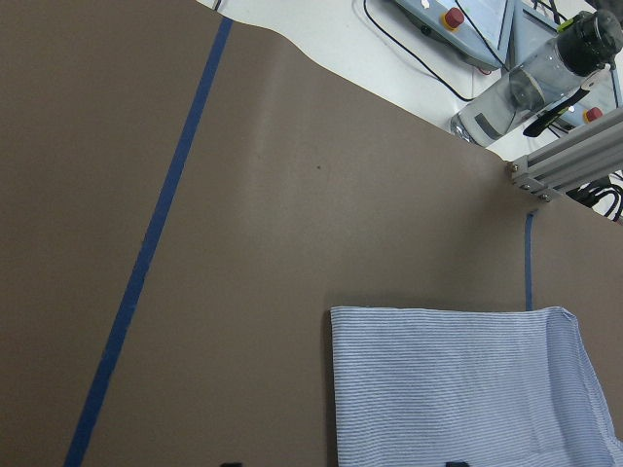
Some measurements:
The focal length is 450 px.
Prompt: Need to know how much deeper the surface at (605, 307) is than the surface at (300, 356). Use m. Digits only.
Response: 0.205

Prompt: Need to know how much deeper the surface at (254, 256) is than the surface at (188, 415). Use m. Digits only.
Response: 0.059

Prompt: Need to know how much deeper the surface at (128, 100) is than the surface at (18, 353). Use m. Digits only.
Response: 0.083

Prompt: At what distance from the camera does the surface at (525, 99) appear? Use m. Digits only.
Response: 0.595

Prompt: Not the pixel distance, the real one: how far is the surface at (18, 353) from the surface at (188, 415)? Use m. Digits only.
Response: 0.113

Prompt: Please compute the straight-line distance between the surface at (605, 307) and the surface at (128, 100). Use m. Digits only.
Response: 0.588

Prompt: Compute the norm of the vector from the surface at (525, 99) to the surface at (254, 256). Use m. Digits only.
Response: 0.444

